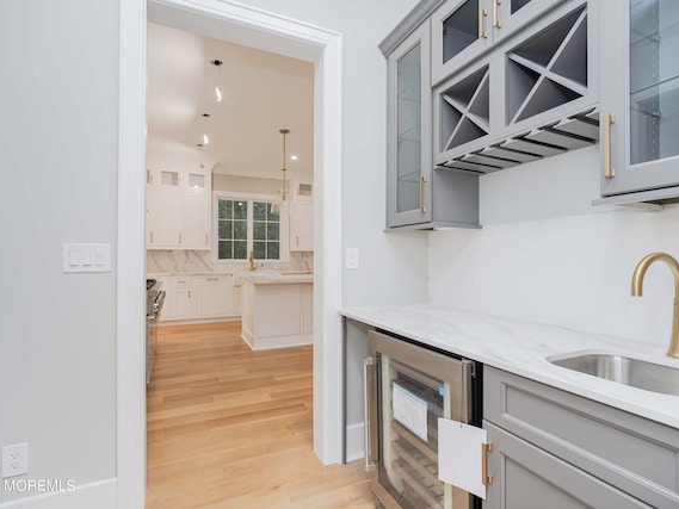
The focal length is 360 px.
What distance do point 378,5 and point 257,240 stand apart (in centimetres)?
576

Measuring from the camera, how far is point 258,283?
435 centimetres

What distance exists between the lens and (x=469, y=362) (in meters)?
1.14

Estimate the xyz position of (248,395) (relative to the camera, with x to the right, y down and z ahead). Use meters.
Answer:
(-0.77, 1.19, 3.00)

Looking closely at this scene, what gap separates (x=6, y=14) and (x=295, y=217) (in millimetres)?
5873

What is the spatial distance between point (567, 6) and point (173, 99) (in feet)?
13.3

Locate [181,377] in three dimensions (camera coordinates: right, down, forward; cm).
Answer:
(-153, 119, 346)

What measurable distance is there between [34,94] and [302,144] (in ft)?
14.3

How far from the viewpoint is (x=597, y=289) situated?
1.42 m

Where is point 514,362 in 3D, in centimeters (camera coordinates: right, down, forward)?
(50, 31, 101)

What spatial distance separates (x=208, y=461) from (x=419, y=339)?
1513 mm

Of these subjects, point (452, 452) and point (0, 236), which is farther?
point (0, 236)

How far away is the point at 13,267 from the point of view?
1445mm

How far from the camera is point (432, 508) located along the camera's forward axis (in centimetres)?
132

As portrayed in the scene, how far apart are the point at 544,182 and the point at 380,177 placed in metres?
0.90

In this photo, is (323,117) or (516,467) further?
(323,117)

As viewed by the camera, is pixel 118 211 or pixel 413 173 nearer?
pixel 118 211

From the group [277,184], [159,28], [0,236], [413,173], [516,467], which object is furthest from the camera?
[277,184]

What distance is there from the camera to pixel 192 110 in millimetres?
4401

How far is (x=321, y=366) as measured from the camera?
2080mm

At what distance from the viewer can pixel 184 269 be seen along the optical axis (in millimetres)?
6700

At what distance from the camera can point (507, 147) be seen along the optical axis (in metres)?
1.48

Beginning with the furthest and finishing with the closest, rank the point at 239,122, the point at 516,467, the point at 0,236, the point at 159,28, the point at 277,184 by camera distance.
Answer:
the point at 277,184 → the point at 239,122 → the point at 159,28 → the point at 0,236 → the point at 516,467
